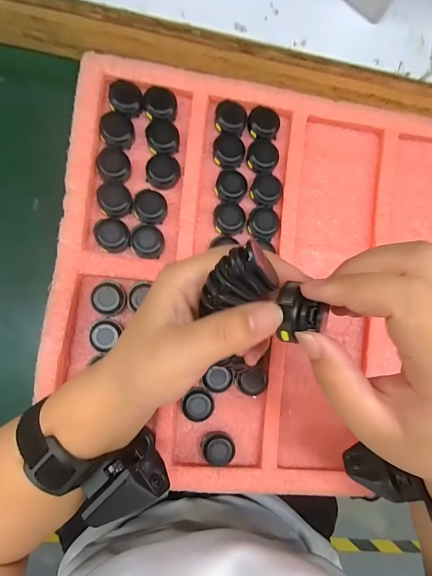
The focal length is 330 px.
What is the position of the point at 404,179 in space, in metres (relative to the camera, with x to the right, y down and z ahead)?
(0.191, -0.105, 0.351)

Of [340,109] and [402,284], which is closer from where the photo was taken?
[402,284]

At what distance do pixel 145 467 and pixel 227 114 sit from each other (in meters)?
0.310

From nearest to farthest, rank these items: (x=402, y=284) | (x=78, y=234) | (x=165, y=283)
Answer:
(x=402, y=284) → (x=165, y=283) → (x=78, y=234)

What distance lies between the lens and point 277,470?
28.4 cm

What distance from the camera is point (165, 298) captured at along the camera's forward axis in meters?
0.177

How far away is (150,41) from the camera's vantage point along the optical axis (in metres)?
0.314

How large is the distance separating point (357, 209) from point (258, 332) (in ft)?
0.831

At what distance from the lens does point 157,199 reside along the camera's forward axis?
0.313m

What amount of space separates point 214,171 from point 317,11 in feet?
0.493

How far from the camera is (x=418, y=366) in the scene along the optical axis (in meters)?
0.126

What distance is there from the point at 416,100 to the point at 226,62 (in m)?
0.183

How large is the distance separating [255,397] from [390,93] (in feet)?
1.026

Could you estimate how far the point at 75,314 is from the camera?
0.295 metres

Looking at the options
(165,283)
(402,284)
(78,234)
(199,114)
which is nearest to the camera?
(402,284)

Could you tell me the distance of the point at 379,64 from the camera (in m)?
0.312

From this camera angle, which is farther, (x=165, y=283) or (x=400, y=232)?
(x=400, y=232)

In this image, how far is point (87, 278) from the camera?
1.000 feet

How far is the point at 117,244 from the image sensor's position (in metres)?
0.302

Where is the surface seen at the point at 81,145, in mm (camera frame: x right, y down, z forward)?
(-116, -119, 307)

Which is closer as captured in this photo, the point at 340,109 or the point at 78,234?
the point at 78,234

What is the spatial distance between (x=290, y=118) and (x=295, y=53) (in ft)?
0.164

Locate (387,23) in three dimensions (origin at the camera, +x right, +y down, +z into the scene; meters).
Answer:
(0.150, -0.226, 0.319)
